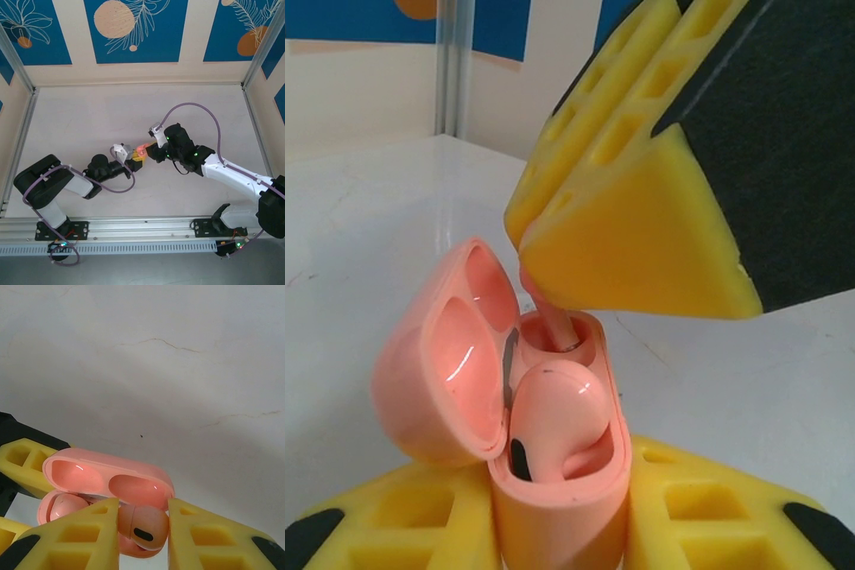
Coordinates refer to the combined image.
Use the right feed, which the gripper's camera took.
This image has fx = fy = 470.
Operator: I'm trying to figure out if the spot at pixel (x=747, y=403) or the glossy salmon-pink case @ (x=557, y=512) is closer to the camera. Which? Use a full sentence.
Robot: Comparing the spot at pixel (x=747, y=403) with the glossy salmon-pink case @ (x=557, y=512), the nearer to the camera is the glossy salmon-pink case @ (x=557, y=512).
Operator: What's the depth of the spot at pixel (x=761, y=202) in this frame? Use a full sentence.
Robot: The z-distance from the camera to the spot at pixel (x=761, y=202) is 0.067 m.
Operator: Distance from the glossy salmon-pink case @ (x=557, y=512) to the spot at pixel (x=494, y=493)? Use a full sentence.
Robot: Going straight from the spot at pixel (x=494, y=493) to the glossy salmon-pink case @ (x=557, y=512) covers 0.010 m.
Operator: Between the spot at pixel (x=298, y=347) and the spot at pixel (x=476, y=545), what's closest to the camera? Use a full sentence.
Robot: In the comparison between the spot at pixel (x=298, y=347) and the spot at pixel (x=476, y=545), the closer to the camera is the spot at pixel (x=476, y=545).
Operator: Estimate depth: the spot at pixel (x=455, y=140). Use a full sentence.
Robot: Looking through the camera, the spot at pixel (x=455, y=140) is about 0.727 m away.
